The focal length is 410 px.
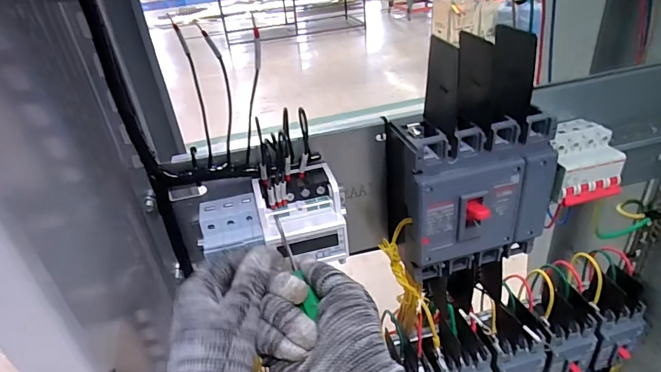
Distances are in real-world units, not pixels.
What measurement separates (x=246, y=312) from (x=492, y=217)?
0.850 feet

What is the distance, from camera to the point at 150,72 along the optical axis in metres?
0.47

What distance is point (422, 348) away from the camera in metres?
0.58

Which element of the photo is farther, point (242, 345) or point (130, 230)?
point (130, 230)

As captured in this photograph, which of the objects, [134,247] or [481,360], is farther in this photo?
[481,360]

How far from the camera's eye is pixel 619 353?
2.003 feet

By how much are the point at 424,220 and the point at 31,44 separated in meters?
0.36

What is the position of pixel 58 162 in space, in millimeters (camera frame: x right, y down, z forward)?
(-235, -20, 357)

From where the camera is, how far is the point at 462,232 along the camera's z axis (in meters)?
0.40

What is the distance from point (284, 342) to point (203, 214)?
6.05 inches

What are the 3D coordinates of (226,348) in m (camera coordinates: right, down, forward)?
(-0.064, 0.100, 0.256)

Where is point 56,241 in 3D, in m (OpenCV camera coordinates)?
(-0.242, 0.049, 0.366)

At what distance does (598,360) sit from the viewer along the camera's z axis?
625 millimetres

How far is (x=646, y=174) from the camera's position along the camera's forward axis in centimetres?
58.4

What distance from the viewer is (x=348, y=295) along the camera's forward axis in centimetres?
27.6

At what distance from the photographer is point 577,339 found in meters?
0.59

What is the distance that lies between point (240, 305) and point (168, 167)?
164 millimetres

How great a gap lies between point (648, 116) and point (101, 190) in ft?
2.02

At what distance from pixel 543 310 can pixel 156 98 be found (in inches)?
23.60

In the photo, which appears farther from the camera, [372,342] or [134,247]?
[134,247]

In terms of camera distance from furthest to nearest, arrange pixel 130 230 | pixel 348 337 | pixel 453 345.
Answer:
pixel 453 345 > pixel 130 230 > pixel 348 337

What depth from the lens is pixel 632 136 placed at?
19.78 inches

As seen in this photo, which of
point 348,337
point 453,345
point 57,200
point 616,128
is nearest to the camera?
point 348,337
